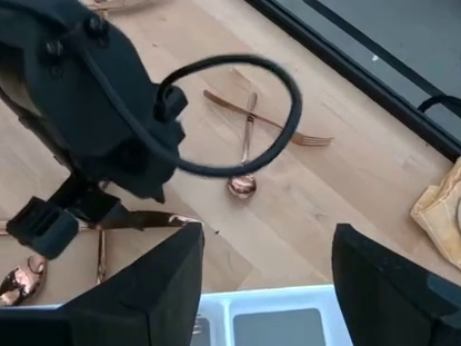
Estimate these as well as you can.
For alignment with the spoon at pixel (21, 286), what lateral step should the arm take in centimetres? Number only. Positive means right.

-21.6

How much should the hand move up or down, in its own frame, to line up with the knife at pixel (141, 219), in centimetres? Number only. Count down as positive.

13.0

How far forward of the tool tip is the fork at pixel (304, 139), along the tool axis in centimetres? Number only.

35.6

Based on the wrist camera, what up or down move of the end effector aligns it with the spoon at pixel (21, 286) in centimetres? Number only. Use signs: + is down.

16.9

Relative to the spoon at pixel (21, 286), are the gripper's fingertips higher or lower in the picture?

higher

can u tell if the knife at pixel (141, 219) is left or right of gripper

left

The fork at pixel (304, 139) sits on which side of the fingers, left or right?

right

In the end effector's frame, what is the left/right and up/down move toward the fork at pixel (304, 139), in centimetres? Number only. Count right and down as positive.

(8.2, 6.7)

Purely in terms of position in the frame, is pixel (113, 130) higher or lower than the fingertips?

higher

